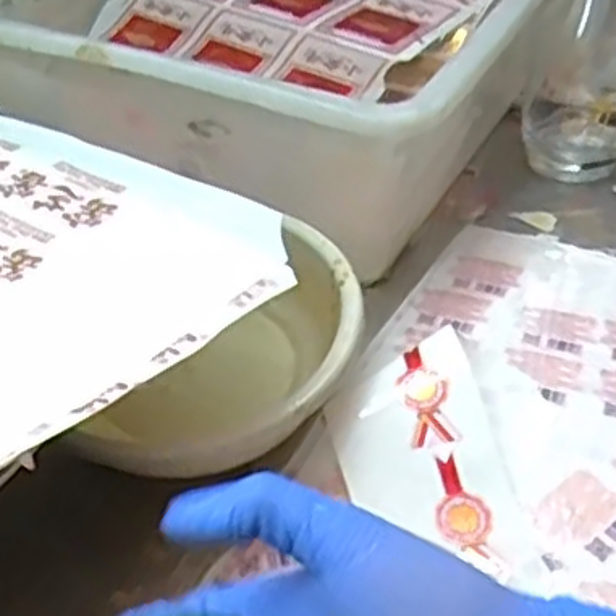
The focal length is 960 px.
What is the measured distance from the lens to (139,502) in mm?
561

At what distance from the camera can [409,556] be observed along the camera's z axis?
0.285 metres

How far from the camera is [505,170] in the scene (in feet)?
2.510

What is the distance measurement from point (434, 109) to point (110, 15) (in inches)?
13.12

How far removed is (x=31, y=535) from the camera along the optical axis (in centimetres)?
54.5

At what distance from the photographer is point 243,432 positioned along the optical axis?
18.15 inches

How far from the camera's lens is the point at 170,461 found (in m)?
0.464

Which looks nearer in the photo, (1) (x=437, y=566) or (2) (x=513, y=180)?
(1) (x=437, y=566)

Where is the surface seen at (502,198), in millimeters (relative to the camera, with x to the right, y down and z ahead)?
(146, -83, 737)

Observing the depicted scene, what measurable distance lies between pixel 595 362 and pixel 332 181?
7.37 inches

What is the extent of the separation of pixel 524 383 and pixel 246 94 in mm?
227

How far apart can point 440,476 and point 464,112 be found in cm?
29.0

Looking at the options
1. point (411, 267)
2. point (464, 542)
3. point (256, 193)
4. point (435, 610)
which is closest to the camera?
point (435, 610)

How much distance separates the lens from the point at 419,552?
28.7cm

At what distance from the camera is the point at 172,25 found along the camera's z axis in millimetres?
717

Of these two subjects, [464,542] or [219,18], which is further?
[219,18]

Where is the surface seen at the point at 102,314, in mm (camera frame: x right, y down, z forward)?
(-90, 3, 416)

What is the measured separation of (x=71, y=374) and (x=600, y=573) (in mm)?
266

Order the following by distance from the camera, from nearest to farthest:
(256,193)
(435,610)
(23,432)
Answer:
(435,610) < (23,432) < (256,193)

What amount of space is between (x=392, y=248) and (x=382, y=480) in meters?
0.192

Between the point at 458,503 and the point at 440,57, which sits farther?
the point at 440,57

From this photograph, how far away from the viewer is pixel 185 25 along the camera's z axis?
71.3 cm

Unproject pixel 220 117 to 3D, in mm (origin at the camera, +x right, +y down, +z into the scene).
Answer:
(-53, -115, 578)
